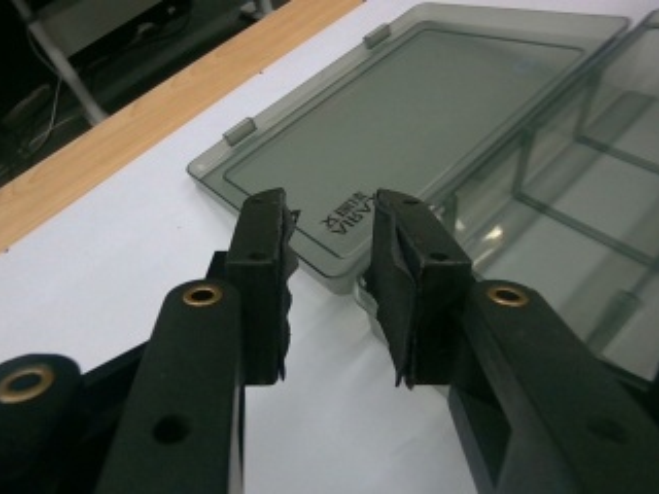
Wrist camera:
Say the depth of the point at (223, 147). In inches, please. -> 10.3 in
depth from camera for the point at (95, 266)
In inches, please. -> 9.2 in
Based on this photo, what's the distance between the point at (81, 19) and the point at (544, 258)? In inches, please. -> 63.0 in
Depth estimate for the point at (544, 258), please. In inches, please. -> 7.6 in
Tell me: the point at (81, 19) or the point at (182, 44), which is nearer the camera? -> the point at (81, 19)
